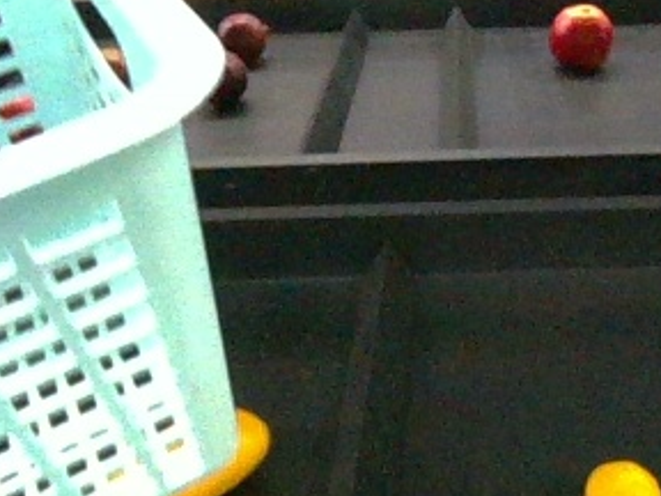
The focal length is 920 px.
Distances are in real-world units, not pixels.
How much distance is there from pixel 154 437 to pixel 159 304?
0.083 m

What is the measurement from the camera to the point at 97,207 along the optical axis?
0.946ft

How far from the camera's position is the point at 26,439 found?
34.1cm

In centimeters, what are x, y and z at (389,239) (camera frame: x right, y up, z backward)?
(6.0, 0.7, -92.3)

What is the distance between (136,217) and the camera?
0.298 meters

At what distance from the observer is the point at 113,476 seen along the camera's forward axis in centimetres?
39.1

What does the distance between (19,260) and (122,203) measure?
0.034 meters

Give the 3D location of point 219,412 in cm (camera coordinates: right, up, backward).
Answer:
(-4.9, -7.4, -41.3)

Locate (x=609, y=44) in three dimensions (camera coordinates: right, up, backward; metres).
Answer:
(0.421, 0.307, -1.370)

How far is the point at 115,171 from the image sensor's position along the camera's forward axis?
0.925 feet

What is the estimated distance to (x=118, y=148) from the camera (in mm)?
276

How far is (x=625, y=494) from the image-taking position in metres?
0.601

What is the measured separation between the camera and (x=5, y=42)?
507 millimetres

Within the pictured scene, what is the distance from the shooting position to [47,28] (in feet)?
1.644

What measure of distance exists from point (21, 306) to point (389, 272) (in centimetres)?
59.0
